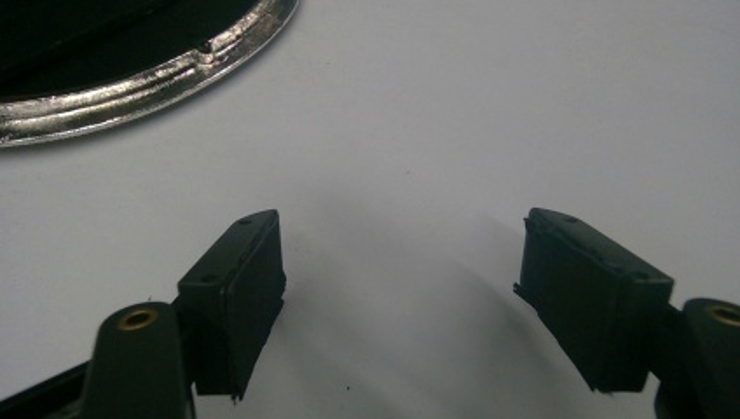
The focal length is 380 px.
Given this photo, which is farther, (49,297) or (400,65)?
(400,65)

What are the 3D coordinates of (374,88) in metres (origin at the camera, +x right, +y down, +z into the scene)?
(0.002, -0.051, 0.161)

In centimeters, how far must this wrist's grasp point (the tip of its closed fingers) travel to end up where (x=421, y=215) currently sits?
1.8

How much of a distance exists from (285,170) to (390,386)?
0.256 feet

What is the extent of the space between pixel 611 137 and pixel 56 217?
0.668ft

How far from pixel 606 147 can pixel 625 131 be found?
0.049 ft

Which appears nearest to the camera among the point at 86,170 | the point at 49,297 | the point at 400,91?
the point at 49,297

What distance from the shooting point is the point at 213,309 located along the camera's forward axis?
0.202ft

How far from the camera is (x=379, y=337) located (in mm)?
105

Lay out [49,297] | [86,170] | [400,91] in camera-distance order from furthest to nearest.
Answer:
[400,91] → [86,170] → [49,297]

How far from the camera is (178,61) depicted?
0.477 ft

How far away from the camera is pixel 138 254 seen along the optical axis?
0.373ft

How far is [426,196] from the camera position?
0.434ft

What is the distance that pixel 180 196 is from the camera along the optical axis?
126mm

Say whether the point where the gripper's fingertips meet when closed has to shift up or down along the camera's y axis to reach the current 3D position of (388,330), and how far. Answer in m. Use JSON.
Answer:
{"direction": "down", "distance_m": 0.028}

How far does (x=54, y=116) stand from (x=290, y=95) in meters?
0.082

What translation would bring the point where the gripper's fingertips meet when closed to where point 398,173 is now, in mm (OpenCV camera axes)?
(2, -19, 24)

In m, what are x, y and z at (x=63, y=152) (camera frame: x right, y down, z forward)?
(-0.107, -0.020, 0.132)

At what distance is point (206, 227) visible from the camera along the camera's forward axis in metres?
0.120

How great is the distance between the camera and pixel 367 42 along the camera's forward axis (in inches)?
6.97

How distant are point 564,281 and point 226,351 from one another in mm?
66

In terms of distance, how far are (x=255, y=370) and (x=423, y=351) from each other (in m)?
0.045

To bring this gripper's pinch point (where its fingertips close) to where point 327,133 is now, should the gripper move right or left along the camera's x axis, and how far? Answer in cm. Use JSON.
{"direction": "left", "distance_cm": 2.5}

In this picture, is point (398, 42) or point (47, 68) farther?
point (398, 42)

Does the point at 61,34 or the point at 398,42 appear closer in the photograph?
the point at 61,34

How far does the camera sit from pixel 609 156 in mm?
149

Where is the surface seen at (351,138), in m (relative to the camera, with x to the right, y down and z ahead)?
(-0.007, -0.027, 0.144)
